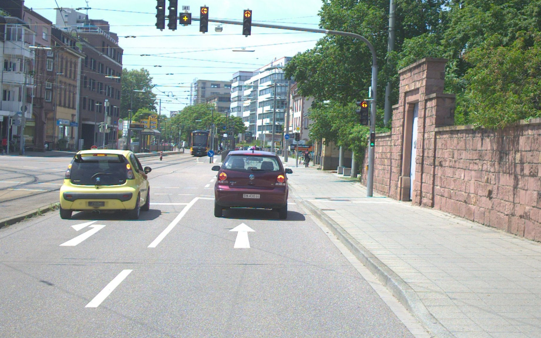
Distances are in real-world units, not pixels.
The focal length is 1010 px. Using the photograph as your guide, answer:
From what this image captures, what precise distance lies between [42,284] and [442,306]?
4.50 metres

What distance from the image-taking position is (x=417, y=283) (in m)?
10.8

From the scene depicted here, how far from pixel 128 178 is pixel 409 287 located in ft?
36.8

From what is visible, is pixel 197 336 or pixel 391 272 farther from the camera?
pixel 391 272

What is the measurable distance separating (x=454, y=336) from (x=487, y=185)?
1222 cm

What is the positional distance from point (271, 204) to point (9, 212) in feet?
17.8

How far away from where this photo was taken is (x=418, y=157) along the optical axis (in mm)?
29928

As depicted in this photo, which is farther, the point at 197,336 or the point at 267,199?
the point at 267,199

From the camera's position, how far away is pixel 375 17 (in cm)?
4152

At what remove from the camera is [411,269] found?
39.2 ft

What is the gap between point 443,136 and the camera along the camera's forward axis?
24903 millimetres

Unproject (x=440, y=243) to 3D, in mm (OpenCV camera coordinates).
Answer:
(2596, 1136, 15432)

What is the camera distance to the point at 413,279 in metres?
11.0

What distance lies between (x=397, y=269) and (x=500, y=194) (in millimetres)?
7459

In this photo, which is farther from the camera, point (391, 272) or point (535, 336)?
point (391, 272)

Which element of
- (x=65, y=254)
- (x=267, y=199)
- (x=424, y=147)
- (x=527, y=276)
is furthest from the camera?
(x=424, y=147)

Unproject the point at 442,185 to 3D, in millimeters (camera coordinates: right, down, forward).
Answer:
(4221, 409, 24799)

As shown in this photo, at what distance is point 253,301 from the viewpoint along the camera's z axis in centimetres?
1009

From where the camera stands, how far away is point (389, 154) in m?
35.7

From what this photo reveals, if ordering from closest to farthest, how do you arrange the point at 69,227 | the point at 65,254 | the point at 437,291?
the point at 437,291 → the point at 65,254 → the point at 69,227

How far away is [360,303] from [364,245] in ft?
15.6

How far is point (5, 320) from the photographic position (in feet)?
29.0

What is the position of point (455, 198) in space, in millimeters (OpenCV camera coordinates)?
(4258, 681, 23287)
